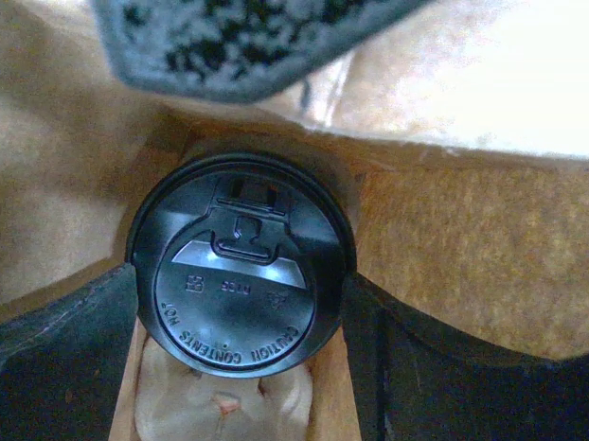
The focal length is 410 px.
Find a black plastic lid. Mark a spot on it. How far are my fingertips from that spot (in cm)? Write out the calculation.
Where the fingertips would meet: at (238, 274), depth: about 14.9 cm
Black plastic lid: at (242, 251), depth: about 14.2 cm
Ahead = object depth - fingertip depth = 14.2 - 14.9 = -0.7 cm
Right of the fingertips: about 0.2 cm
Down from the fingertips: about -0.9 cm
Total distance = sqrt(ahead^2 + right^2 + down^2) = sqrt((-0.7)^2 + 0.2^2 + (-0.9)^2) = 1.2 cm
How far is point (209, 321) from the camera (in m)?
0.146
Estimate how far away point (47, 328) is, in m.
0.088
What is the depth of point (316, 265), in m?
0.142
